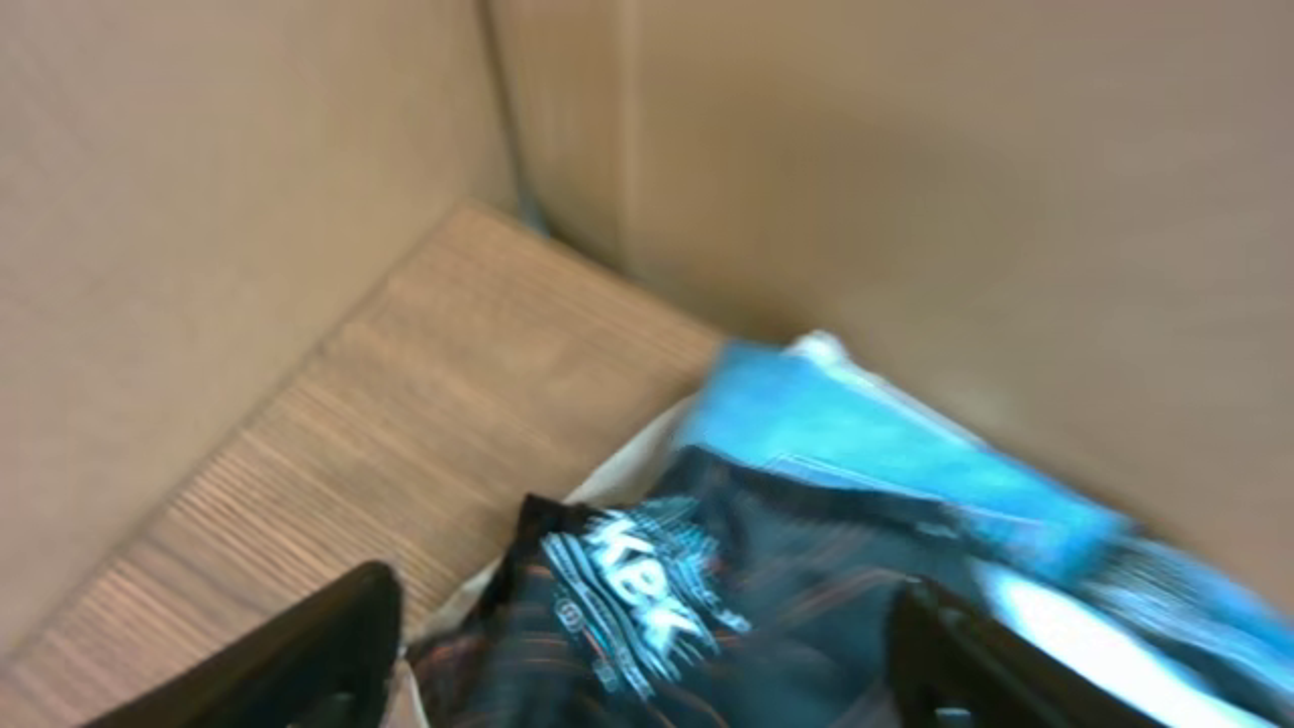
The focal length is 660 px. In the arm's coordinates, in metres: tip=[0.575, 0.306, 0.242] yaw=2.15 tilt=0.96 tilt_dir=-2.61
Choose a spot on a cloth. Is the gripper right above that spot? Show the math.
Cloth: at (684, 609)
Going straight down, the gripper lands at: (615, 669)
Error right in the picture ≈ 0.025 m
Error up in the picture ≈ 0.022 m
Picture right, in the arm's axes = (cos(yaw), sin(yaw)) = (cos(2.15), sin(2.15)) = (-0.547, 0.837)
Picture up, in the arm's axes = (-sin(yaw), cos(yaw)) = (-0.837, -0.547)
Move = error right * picture right + error up * picture up = 0.025 * (-0.547, 0.837) + 0.022 * (-0.837, -0.547) = (-0.032, 0.009) m
Goal = tip + move = (0.575, 0.306) + (-0.032, 0.009) = (0.543, 0.315) m
Length of the move = sqrt((-0.032)^2 + 0.009^2) = 0.033 m
Lined up (within 0.02 m)? 0.033 >= 0.02, so no
